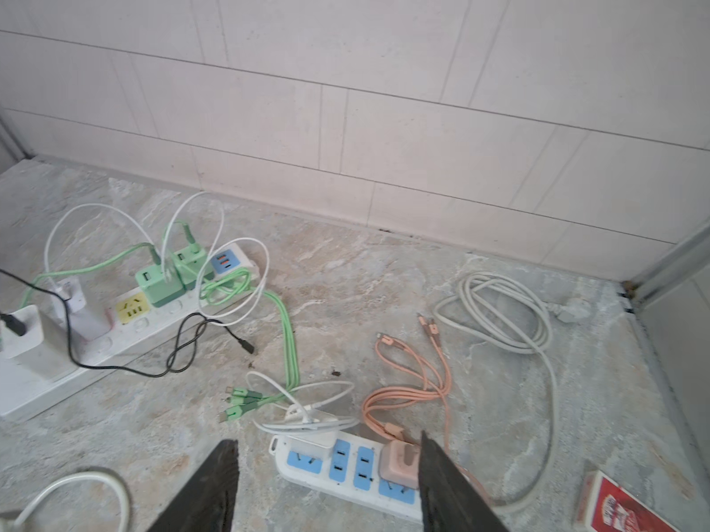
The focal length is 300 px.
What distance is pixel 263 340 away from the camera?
38.2 centimetres

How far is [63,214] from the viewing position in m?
0.47

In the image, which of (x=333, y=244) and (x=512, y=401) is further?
(x=333, y=244)

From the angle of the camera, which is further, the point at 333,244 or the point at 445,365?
the point at 333,244

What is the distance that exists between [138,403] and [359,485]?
0.26 meters

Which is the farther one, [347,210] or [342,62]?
[347,210]

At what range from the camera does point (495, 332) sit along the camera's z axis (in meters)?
0.43

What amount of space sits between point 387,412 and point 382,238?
0.903ft

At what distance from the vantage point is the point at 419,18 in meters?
0.37

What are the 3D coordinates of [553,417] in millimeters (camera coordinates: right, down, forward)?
(232, 169, 367)

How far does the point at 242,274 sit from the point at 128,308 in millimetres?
146

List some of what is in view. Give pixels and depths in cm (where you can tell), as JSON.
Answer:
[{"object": "pink cable", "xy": [414, 392]}, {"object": "pink plug", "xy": [397, 462], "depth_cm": 24.9}, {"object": "white charger", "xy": [308, 443]}, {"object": "black cable", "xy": [188, 344]}, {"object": "blue-socket strip", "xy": [354, 464], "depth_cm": 28.3}, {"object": "coiled white cable", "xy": [501, 317]}]

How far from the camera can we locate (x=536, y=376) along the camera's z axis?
40.4 cm

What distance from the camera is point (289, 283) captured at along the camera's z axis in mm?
444

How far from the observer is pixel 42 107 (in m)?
0.52

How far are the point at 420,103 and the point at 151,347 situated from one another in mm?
460

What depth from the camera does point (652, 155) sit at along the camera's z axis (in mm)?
425

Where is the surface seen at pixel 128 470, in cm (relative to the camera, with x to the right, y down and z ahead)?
(-23.0, 19.4, 27.0)
